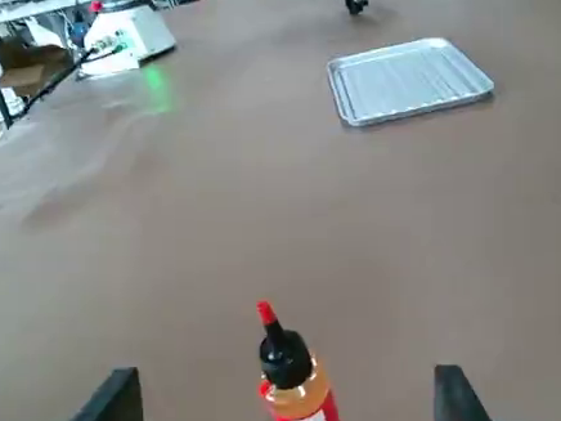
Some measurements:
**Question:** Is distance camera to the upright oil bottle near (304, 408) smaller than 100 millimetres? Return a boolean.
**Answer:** false

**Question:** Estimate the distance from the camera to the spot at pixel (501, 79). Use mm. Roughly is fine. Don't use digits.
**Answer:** six hundred forty-two millimetres

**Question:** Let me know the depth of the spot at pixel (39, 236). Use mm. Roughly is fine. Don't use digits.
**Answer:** five hundred eighty-seven millimetres

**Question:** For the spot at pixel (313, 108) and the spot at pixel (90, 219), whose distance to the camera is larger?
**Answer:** the spot at pixel (313, 108)

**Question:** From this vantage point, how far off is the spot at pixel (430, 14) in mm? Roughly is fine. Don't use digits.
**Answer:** nine hundred sixty-nine millimetres

